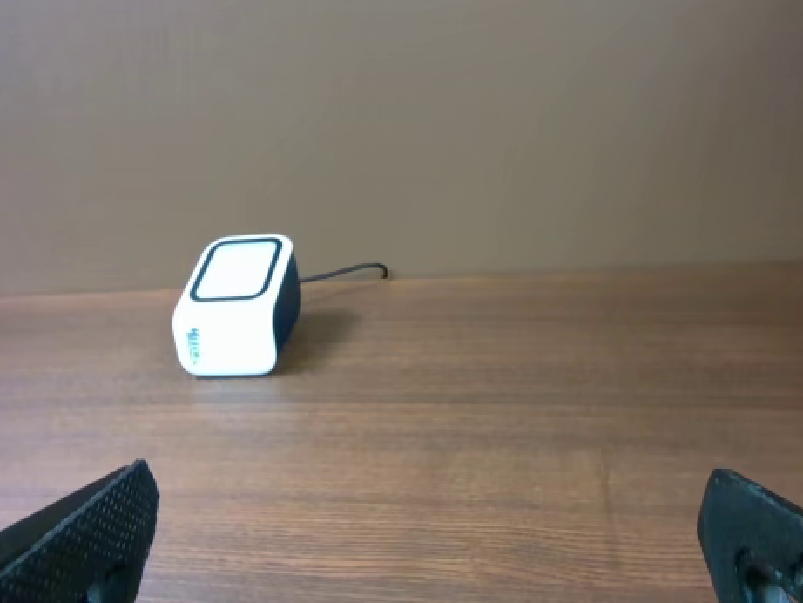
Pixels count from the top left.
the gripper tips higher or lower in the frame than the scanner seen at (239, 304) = Lower.
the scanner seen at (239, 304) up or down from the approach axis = Down.
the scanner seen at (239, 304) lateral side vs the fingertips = Left.
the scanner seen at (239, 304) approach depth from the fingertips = 35 centimeters.
